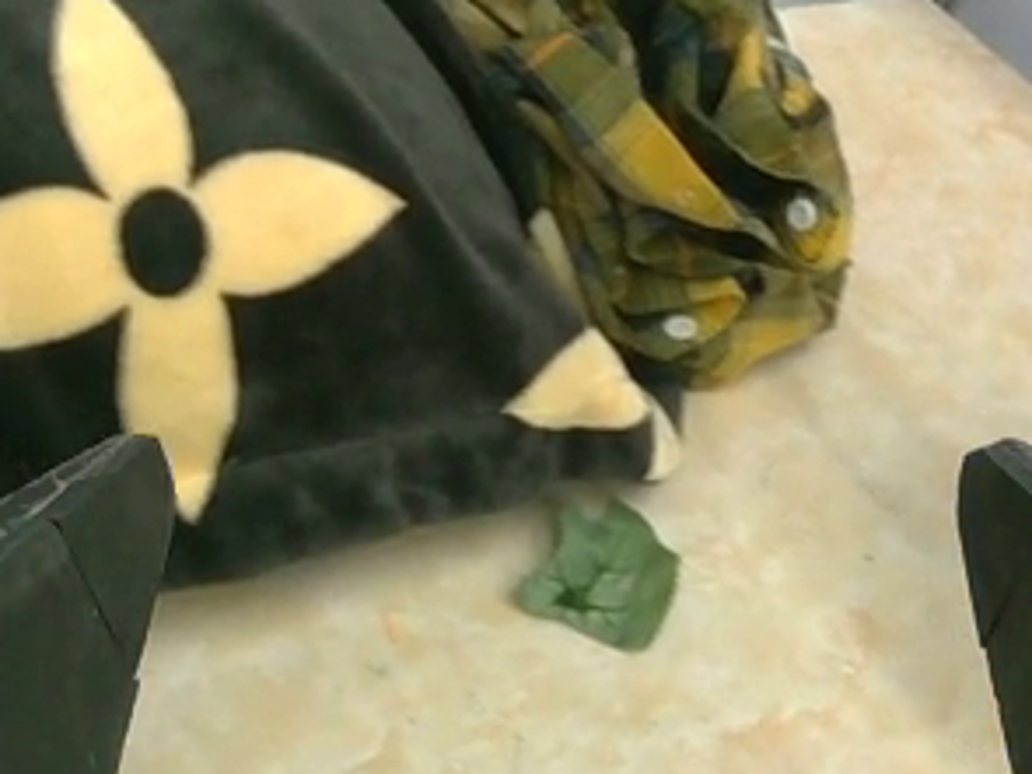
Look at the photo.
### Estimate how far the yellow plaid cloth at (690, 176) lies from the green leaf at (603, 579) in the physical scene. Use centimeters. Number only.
16.8

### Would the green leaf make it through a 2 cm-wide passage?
no

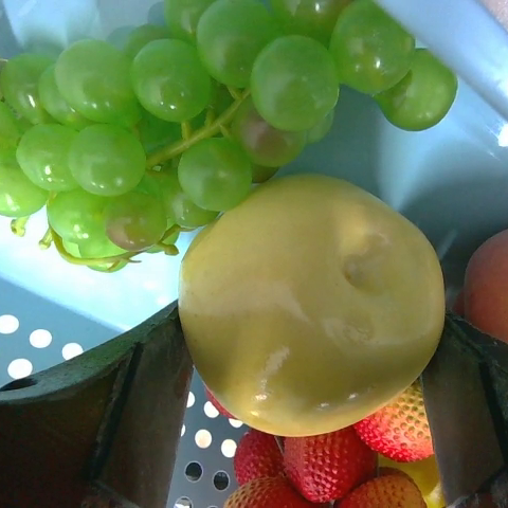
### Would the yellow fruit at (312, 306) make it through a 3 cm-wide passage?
no

